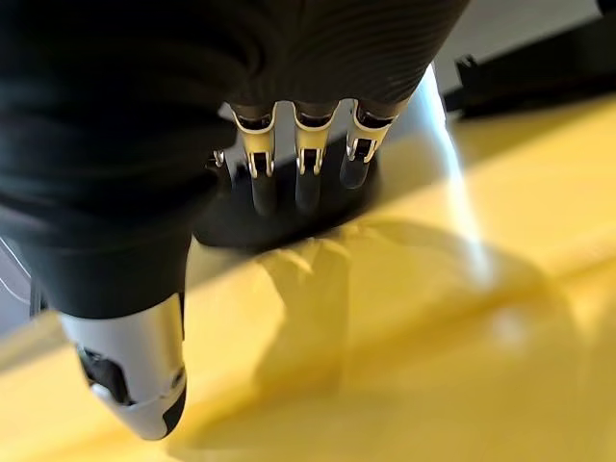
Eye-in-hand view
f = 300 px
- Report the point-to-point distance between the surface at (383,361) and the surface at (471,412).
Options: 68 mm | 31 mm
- 31 mm
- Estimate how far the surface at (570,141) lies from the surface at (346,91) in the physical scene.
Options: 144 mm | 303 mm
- 144 mm
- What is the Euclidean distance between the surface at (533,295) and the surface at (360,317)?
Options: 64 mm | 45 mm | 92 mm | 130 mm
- 64 mm
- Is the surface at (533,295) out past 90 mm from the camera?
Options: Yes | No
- Yes
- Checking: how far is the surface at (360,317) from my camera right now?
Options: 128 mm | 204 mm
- 128 mm
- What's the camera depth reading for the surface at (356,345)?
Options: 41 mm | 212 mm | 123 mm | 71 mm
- 123 mm
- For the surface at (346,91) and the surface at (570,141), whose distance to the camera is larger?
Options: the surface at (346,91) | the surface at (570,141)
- the surface at (570,141)
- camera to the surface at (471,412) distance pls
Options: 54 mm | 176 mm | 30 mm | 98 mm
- 98 mm
